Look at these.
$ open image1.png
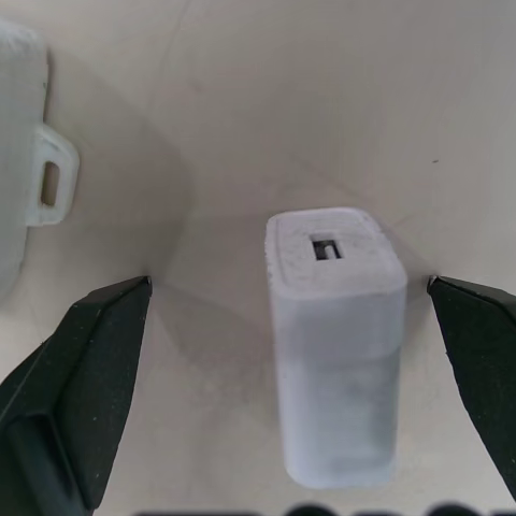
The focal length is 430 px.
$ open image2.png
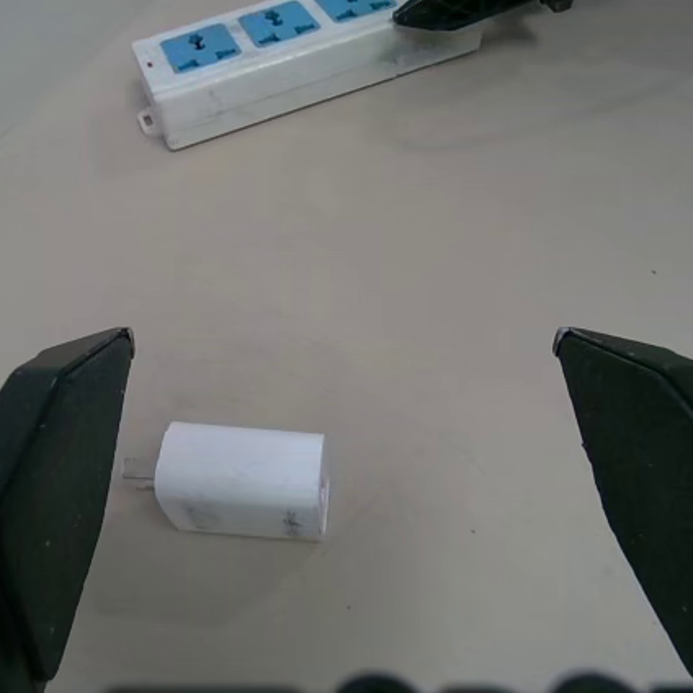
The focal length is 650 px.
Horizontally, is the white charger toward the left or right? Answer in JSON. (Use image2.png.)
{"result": "left"}
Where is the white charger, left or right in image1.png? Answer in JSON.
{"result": "right"}
